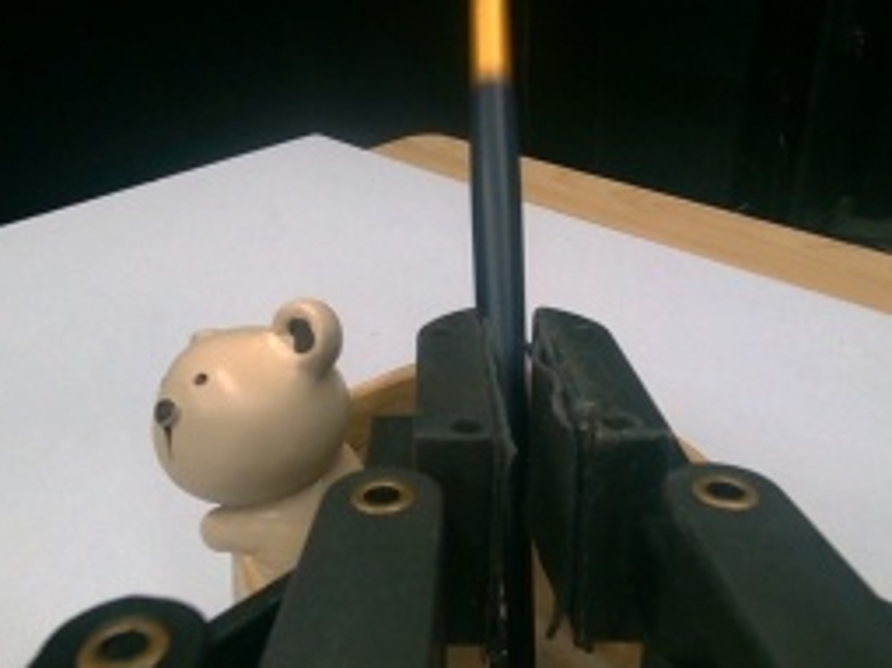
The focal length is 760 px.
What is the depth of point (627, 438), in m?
0.075
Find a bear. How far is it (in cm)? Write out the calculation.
Position in the image: (253, 449)
Edges: (173, 480), (345, 422)
Span in the image = sqrt((345 - 173)^2 + (480 - 422)^2) = 182 px
Physical span: about 2.4 cm
Distance = focal length * physical span / span in the image = 760 * 2.4 / 182 = 10.0 cm
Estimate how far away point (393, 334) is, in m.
0.299
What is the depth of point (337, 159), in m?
0.500
